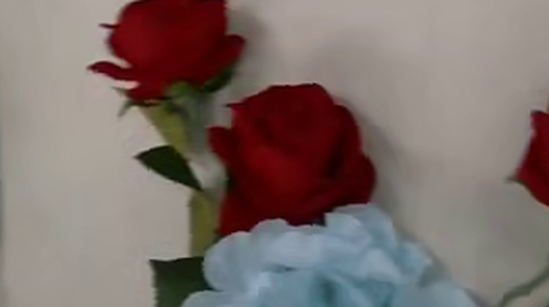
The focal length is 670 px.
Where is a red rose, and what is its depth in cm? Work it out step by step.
Position in the image: (298, 155)
Edges: (225, 164), (361, 144)
Apparent span = √((361 - 225)² + (164 - 144)²) = 137 px
Physical span ≈ 7.3 cm
Distance from the camera = focal length · physical span / apparent span = 670 · 7.3 / 137 = 35.7 cm
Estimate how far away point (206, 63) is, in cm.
40.2
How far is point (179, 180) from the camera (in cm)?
42.4
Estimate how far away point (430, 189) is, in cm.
35.0
